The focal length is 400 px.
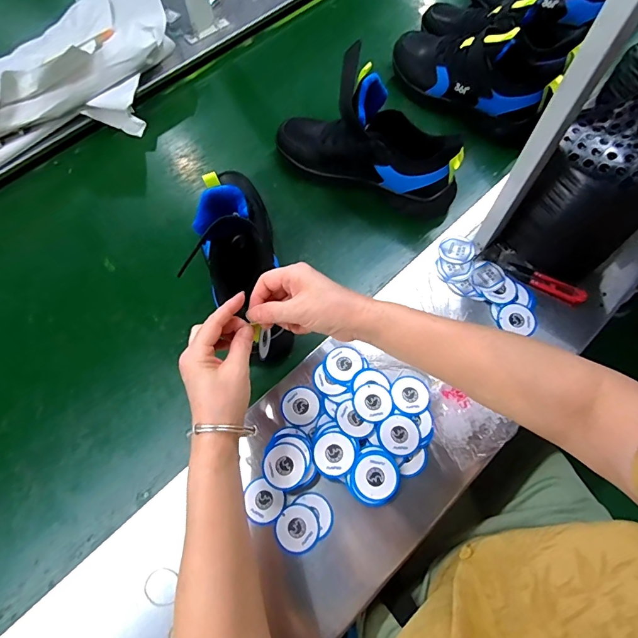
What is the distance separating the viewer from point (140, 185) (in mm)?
652

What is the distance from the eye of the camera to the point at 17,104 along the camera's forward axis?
600mm

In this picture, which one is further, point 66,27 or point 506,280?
point 66,27

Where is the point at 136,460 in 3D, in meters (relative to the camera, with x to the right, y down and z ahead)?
(-0.224, 0.173, 0.493)

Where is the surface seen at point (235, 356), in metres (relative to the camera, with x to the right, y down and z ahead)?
(-0.077, 0.035, 0.371)

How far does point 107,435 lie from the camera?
0.508 meters

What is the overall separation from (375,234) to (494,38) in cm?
32.6

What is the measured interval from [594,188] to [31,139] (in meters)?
0.790

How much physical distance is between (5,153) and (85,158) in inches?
4.23

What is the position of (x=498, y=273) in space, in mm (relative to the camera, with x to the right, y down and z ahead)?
(242, -62, 542)

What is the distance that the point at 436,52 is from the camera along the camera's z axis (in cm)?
65.0

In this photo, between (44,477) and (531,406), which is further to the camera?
(44,477)

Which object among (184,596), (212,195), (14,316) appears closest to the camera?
(184,596)

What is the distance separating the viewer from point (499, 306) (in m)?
0.524

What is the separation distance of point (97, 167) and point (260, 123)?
0.281m

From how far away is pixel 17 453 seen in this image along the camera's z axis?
0.494 m

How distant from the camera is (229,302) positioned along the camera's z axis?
1.272 ft

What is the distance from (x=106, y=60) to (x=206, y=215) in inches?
14.96

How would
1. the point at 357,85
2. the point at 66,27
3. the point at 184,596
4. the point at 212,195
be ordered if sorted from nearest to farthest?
the point at 184,596
the point at 212,195
the point at 357,85
the point at 66,27

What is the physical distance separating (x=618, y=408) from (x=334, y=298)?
0.234 meters

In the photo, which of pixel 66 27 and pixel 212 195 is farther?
pixel 66 27

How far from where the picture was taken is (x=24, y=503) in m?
0.477

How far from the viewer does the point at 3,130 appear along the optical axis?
1.977 feet
